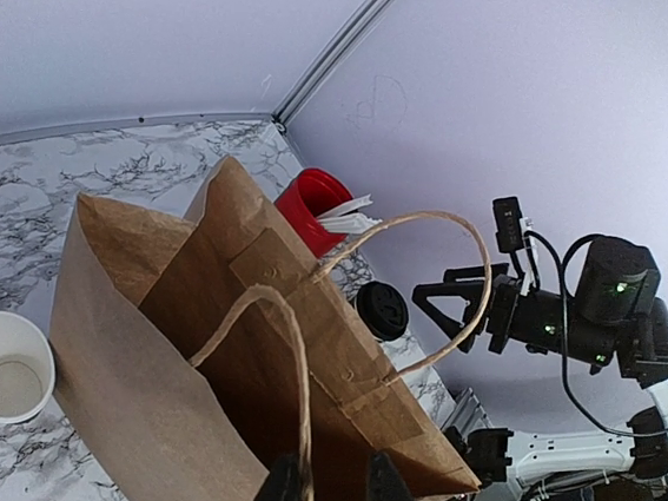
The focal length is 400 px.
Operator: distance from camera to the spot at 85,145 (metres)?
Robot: 0.503 meters
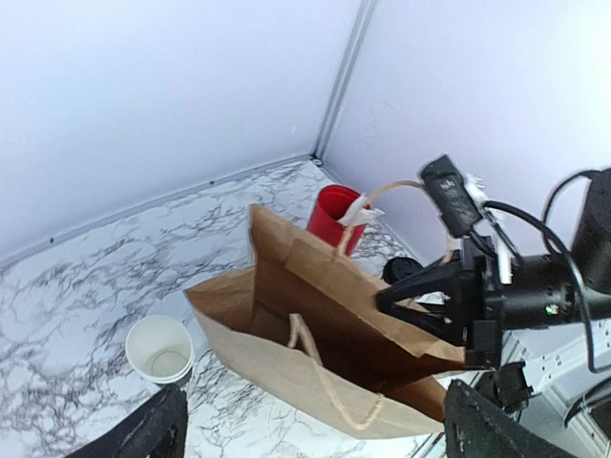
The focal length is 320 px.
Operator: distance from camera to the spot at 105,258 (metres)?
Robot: 0.543 meters
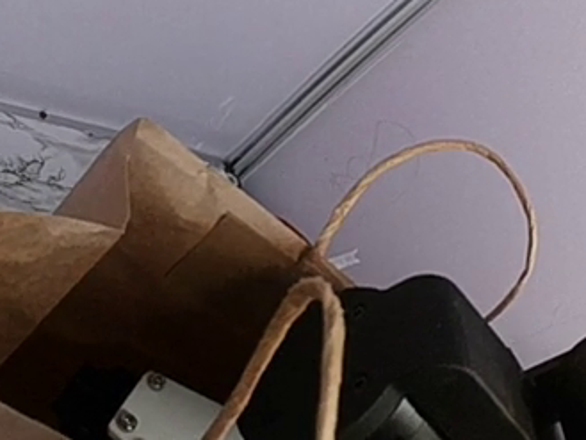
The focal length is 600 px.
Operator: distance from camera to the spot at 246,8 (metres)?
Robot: 0.705 meters
